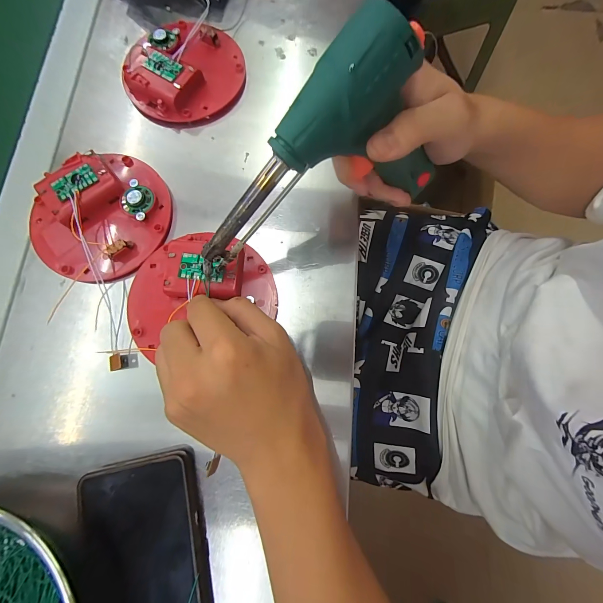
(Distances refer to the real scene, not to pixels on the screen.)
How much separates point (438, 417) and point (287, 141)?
1.069ft

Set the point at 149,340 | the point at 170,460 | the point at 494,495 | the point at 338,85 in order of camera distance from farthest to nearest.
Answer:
the point at 494,495 → the point at 149,340 → the point at 170,460 → the point at 338,85

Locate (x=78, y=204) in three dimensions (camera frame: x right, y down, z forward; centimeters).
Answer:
(-19.1, -8.3, 24.2)

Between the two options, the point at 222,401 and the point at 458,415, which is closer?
the point at 222,401

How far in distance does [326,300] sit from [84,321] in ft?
1.188

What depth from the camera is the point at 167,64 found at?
0.271 m

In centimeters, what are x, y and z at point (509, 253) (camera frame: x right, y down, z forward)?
(26.3, -6.1, 35.7)

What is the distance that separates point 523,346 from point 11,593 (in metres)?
0.416

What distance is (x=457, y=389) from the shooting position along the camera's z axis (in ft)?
1.037

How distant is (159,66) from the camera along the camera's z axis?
27.0 centimetres

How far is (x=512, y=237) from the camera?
0.388m

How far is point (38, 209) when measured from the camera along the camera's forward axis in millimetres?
258

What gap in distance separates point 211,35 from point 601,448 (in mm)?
462

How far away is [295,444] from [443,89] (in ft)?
0.809

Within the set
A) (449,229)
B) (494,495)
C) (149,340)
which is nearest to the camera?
(149,340)

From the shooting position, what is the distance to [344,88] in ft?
0.478

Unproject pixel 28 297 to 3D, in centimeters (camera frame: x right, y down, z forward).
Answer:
(-23.9, -0.4, 24.7)

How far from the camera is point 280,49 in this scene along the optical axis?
304 millimetres

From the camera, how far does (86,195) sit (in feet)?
0.803

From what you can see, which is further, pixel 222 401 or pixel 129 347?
pixel 129 347

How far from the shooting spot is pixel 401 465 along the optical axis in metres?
0.337

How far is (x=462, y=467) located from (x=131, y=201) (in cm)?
43.7

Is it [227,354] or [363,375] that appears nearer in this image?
[227,354]
